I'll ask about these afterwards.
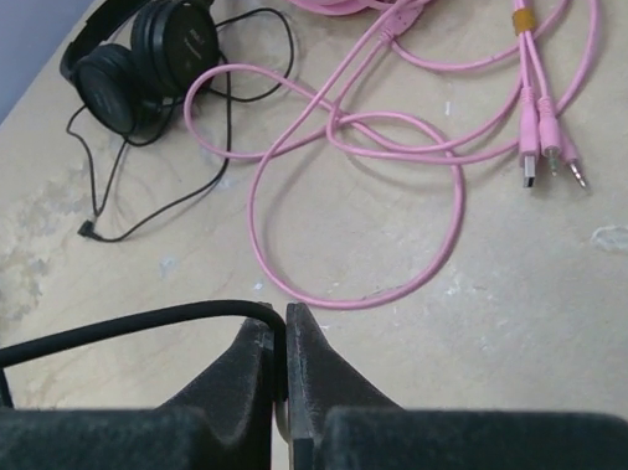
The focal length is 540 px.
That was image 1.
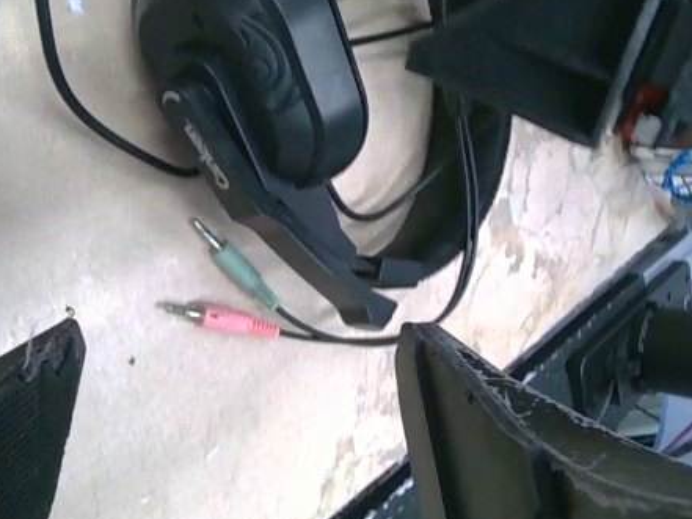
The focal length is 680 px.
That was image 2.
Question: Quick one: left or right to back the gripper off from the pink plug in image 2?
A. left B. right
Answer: B

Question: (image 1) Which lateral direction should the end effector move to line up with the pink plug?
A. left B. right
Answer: B

